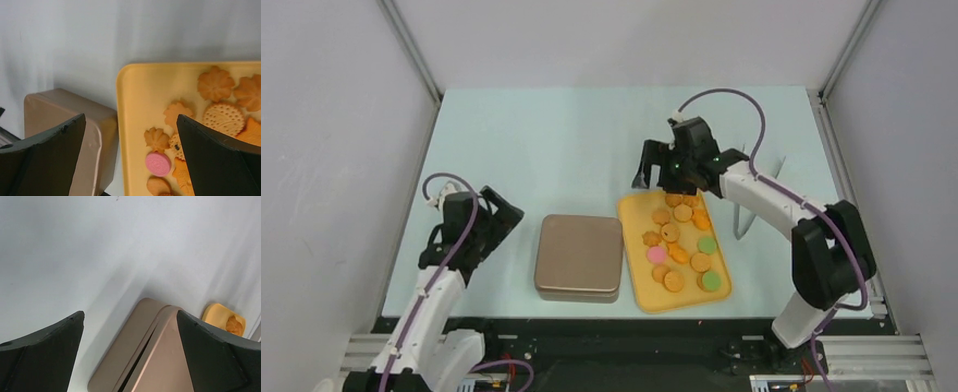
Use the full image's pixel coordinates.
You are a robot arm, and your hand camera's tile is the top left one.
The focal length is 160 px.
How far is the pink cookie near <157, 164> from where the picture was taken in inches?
Roughly 10.6 inches
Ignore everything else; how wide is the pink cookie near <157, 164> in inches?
Roughly 1.8 inches
